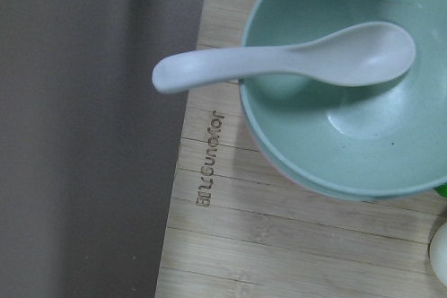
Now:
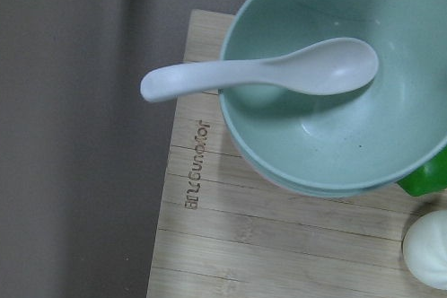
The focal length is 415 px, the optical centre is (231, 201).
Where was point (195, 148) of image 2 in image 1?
[208, 141]
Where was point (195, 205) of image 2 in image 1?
[207, 203]
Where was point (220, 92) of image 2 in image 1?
[241, 82]
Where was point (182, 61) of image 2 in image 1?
[196, 46]
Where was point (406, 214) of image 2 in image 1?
[434, 216]
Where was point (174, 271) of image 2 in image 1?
[184, 272]
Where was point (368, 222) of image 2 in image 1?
[393, 223]
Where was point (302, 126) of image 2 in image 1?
[329, 120]
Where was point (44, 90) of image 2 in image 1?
[45, 75]
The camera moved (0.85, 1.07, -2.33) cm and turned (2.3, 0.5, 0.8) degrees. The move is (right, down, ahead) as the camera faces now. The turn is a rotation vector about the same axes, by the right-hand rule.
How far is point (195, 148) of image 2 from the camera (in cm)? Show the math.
In image 1: (208, 141)
Lens distortion: small
Without the rotation = (208, 141) rotated by (-2.3, -0.5, -0.8) degrees = (204, 158)
Parallax in y = 158 - 148 = 10 px
Pixels from centre = 158 - 201 = -43 px
Depth = (focal length · move down - pixels from centre · move ahead) / parallax = (415 · 1.07 - (-43) · (-2.33)) / 10 = (444.05 - 100.19) / 10 = 343.86 / 10 = 34.4 cm
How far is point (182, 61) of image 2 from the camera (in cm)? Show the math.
In image 1: (196, 46)
Lens distortion: small
Without the rotation = (196, 46) rotated by (-2.3, -0.5, -0.8) degrees = (191, 65)
Parallax in x = 191 - 182 = 9 px, too small to triangulate
Estimated depth ≈ 33.9 cm
